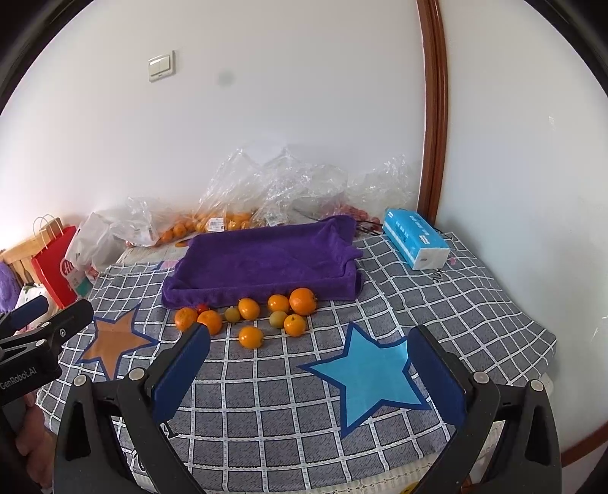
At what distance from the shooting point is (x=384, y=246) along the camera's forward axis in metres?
0.496

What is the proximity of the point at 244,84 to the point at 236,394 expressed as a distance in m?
0.682

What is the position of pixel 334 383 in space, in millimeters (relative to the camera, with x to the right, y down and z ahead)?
(32, 153, 259)

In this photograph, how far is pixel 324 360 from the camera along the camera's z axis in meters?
0.292

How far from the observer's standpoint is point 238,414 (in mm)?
227

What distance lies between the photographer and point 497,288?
401 millimetres

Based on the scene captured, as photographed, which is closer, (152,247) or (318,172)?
(318,172)

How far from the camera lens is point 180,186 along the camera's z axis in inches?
24.03

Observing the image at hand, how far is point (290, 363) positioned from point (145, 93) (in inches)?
30.97

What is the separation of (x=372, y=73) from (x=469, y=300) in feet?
2.056

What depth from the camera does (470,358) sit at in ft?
0.845

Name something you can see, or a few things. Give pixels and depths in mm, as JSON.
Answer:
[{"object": "purple towel-lined tray", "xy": [262, 262], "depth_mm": 478}, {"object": "blue star", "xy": [369, 376], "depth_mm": 266}, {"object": "blue tissue pack", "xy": [414, 239], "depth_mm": 422}]

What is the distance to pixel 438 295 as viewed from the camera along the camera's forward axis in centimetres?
37.2

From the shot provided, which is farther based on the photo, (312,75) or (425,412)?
(312,75)

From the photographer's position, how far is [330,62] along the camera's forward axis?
0.468 metres

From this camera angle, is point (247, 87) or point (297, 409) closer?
point (297, 409)

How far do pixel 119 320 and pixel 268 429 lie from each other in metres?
0.347

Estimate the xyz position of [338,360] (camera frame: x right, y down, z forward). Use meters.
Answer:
(0.040, 0.135, 0.289)
